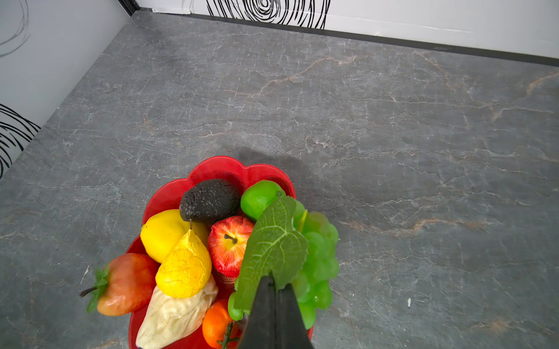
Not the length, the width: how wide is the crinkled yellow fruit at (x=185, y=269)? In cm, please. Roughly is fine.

about 5cm

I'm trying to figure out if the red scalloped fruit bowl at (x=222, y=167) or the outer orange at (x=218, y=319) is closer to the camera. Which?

the outer orange

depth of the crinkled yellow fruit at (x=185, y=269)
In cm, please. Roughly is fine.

about 19cm

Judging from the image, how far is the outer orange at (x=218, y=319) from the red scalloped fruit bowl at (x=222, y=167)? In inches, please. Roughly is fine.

about 7in

